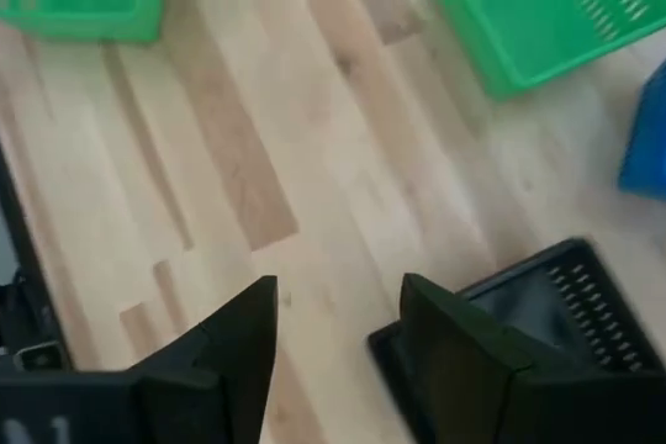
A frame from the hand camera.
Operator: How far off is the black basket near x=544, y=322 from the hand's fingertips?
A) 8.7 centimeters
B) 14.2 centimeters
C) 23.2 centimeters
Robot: C) 23.2 centimeters
